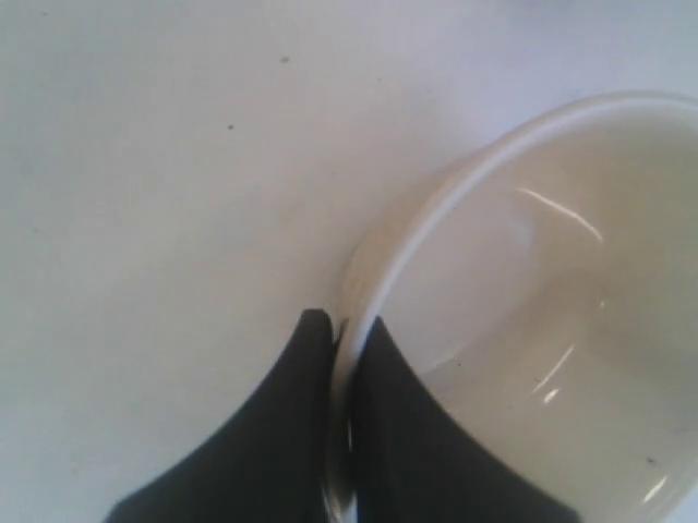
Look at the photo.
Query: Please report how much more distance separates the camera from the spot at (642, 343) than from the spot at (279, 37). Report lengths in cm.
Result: Around 3.6 cm
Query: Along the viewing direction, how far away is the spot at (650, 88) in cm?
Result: Around 18.0 cm
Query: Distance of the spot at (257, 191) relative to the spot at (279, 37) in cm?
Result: Around 3.7 cm
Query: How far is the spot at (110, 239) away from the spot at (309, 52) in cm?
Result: Around 6.4 cm
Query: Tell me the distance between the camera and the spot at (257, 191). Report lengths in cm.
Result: Around 13.3 cm
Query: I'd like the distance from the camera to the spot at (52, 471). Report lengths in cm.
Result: Around 12.7 cm
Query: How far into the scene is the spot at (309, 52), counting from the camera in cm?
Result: Around 13.1 cm
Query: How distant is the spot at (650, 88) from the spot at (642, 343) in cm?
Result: Around 8.4 cm
